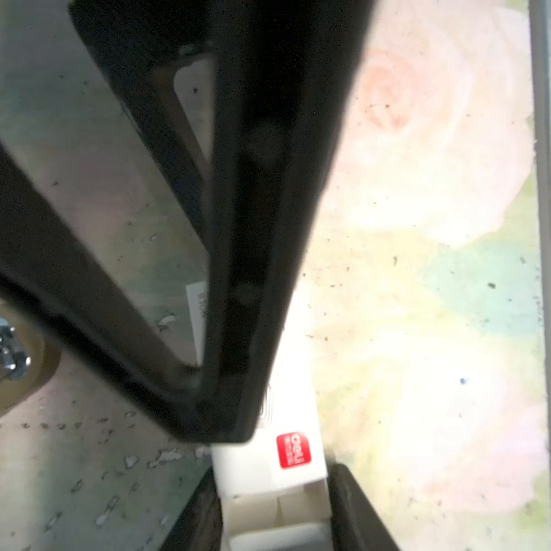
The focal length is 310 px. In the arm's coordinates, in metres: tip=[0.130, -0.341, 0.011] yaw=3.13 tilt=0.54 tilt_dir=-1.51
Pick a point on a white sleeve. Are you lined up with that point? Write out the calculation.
White sleeve: pixel (288, 472)
Where the gripper would land: (271, 479)
Gap right in the image ~ 0.005 m
Gap up in the image ~ 0.008 m
Image right, in the arm's axes = (cos(yaw), sin(yaw)) = (cos(3.13), sin(3.13)) = (-1.000, 0.012)
Image up, in the arm's axes = (-sin(yaw), cos(yaw)) = (-0.012, -1.000)
Move = gap right * image right + gap up * image up = 0.005 * (-1.000, 0.012) + 0.008 * (-0.012, -1.000) = (-0.005, -0.008) m
Goal = tip + move = (0.130, -0.341) + (-0.005, -0.008) = (0.125, -0.349) m
Length of the move = sqrt((-0.005)**2 + (-0.008)**2) = 0.009 m
Lined up (within 0.02 m)? 0.009 < 0.02, so yes
